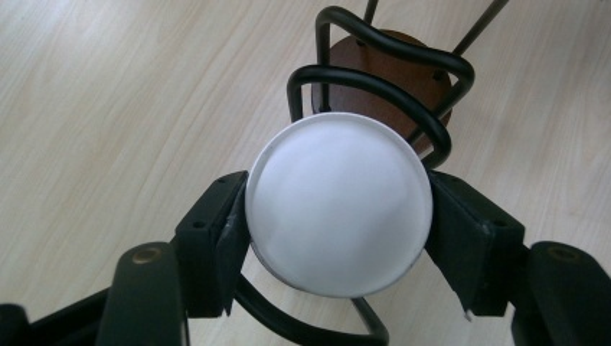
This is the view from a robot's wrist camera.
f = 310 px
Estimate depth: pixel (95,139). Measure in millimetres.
245 mm.
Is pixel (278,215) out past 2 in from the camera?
Yes.
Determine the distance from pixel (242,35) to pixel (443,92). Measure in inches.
6.6 in.
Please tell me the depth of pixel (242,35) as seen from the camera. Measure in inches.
10.2 in.
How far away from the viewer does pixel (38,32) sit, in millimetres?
264 mm.
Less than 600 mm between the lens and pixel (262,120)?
Yes.
